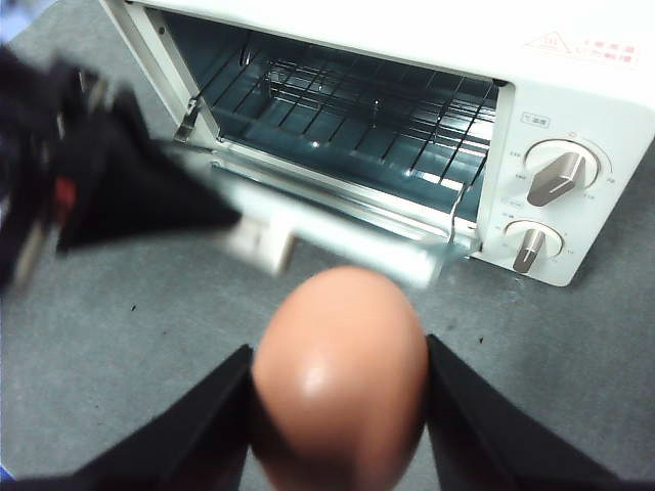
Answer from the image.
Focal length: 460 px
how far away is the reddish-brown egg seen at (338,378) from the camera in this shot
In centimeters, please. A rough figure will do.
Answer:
about 10 centimeters
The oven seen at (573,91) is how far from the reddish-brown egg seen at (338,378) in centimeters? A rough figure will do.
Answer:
about 18 centimeters
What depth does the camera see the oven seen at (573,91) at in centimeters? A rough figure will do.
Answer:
about 21 centimeters
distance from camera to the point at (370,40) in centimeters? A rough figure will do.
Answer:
about 24 centimeters
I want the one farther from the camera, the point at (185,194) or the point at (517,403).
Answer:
the point at (517,403)
